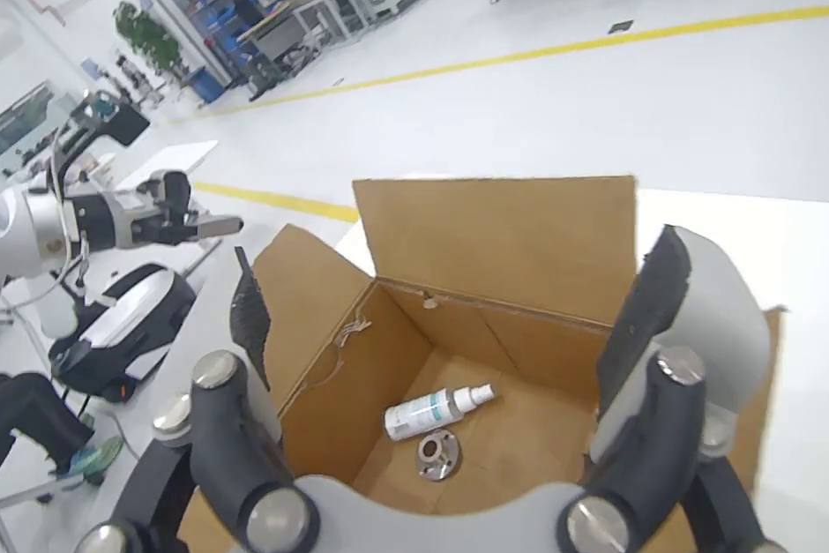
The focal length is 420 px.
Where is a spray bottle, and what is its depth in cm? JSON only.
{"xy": [426, 413], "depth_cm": 49.4}
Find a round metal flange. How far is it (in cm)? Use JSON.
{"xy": [438, 452], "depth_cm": 47.1}
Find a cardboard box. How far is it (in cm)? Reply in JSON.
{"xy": [504, 283], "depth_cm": 36.7}
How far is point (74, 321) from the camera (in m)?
1.938
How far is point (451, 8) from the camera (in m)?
4.174
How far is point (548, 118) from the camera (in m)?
1.996
